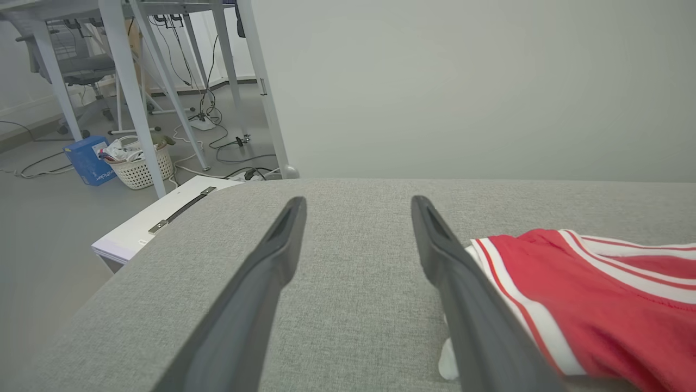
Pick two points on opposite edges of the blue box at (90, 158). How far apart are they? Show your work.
Real size ≈ 20.8 cm
Edges: (83, 140), (100, 183)
Size in the image = √((100 - 83)² + (183 - 140)²) = 46 px
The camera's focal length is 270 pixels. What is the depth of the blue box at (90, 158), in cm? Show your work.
Depth = focal length × real size / size in the image = 270 × 20.8 / 46 = 122.1 cm
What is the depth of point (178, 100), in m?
1.103
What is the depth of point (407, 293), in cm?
20.3
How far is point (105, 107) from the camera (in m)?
1.965
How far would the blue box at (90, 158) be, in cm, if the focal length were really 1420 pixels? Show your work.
Depth = focal length × real size / size in the image = 1420 × 20.8 / 46 = 642.1 cm
